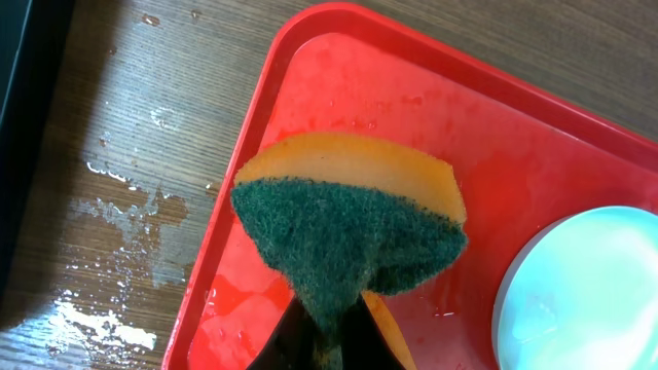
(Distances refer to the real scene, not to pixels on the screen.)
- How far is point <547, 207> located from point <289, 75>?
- Around 0.222 metres.
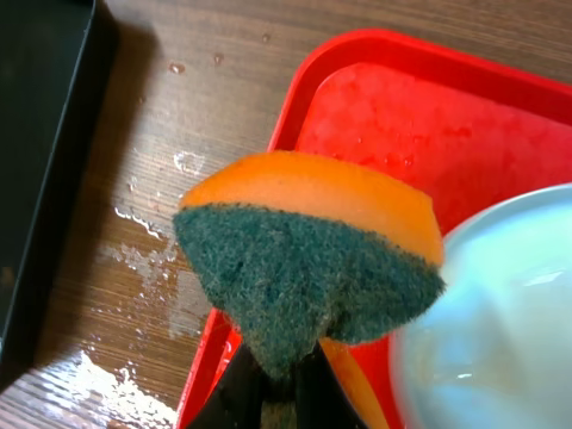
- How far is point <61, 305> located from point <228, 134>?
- Around 0.156 metres.
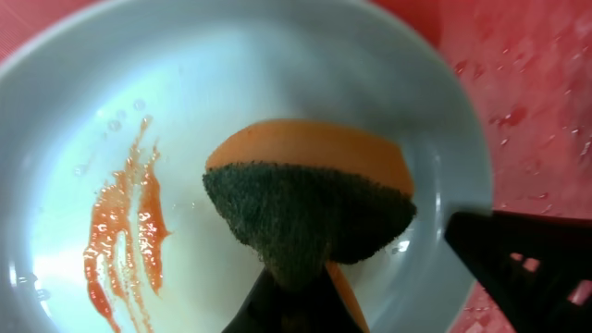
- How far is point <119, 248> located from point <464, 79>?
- Around 0.155 metres.
